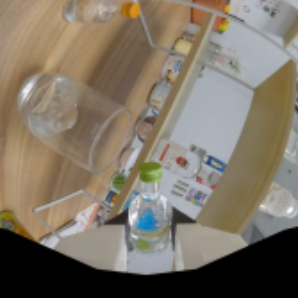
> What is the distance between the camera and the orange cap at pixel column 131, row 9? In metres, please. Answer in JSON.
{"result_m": 0.098}
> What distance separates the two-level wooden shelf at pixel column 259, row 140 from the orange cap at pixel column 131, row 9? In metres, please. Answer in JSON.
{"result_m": 0.275}
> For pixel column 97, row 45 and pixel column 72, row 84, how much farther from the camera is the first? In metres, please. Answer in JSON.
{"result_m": 0.091}
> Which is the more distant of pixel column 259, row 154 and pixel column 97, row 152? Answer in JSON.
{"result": "pixel column 259, row 154"}
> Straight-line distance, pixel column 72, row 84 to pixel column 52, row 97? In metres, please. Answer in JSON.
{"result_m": 0.021}
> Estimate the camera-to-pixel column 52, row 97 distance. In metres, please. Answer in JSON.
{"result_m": 0.104}
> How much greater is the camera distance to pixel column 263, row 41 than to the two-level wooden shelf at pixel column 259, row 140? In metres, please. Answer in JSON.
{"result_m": 0.472}
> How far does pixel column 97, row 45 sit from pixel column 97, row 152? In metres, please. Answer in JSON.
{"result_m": 0.186}
